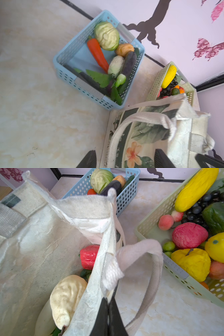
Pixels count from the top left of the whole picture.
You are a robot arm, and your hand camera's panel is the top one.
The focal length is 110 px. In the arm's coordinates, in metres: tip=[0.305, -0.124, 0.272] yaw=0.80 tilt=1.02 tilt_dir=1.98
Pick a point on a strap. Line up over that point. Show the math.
Strap: at (115, 136)
Spot straight below the gripper: (72, 152)
Gap right in the picture ≈ 0.059 m
Gap up in the picture ≈ 0.030 m
Picture right, in the arm's axes = (cos(yaw), sin(yaw)) = (cos(0.80), sin(0.80)) = (0.697, 0.717)
Picture up, in the arm's axes = (-sin(yaw), cos(yaw)) = (-0.717, 0.697)
Move = gap right · picture right + gap up · picture up = 0.059 · (0.697, 0.717) + 0.030 · (-0.717, 0.697) = (0.020, 0.063) m
Target = tip + move = (0.305, -0.124) + (0.020, 0.063) = (0.325, -0.061) m
Length of the move = √(0.020² + 0.063²) = 0.066 m
Lined up before moving (within 0.02 m)? 0.066 ≥ 0.02, so no
